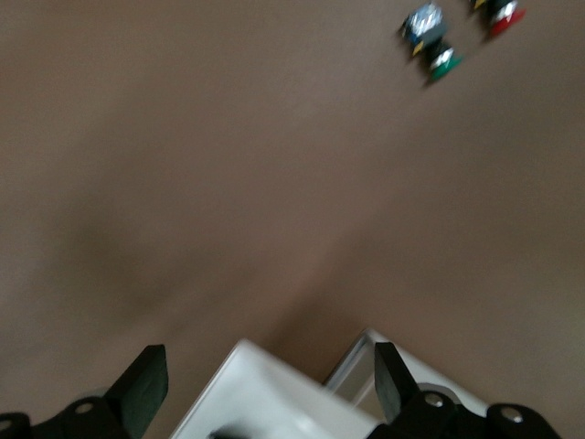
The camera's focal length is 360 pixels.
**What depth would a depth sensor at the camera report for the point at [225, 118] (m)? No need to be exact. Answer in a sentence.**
Relative to the camera, the point at [225, 118] sits at a depth of 0.44 meters.

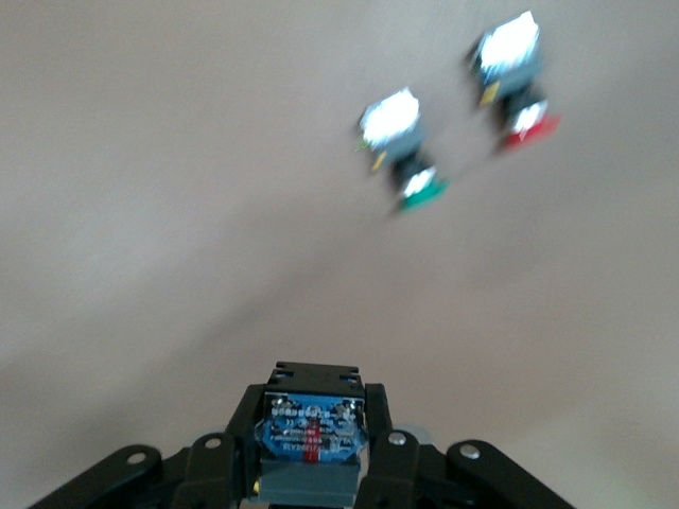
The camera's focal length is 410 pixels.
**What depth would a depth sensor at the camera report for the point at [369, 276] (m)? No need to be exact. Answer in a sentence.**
Relative to the camera, the point at [369, 276] sits at a depth of 0.35 meters.

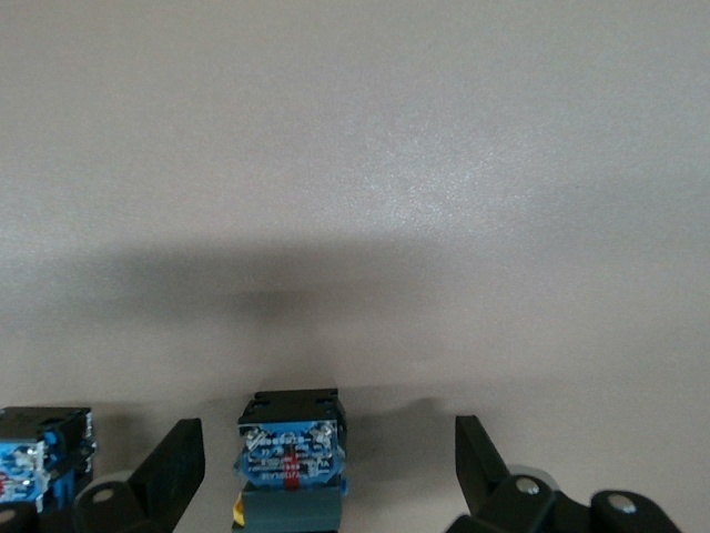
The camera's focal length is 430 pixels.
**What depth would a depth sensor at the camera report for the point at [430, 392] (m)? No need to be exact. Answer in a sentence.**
Relative to the camera, the point at [430, 392] sits at a depth of 0.17 meters.

